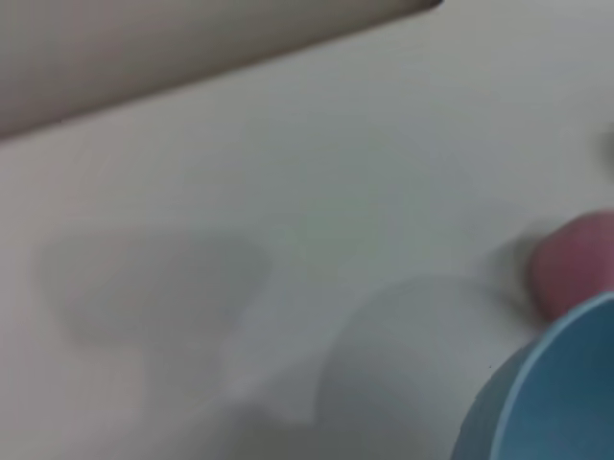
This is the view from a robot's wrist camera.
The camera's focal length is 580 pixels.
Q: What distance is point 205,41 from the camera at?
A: Approximately 34.2 cm.
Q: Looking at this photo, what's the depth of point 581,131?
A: Approximately 38.0 cm.
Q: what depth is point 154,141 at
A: I'd say 31.4 cm.
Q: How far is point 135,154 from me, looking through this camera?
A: That's 30.9 cm.
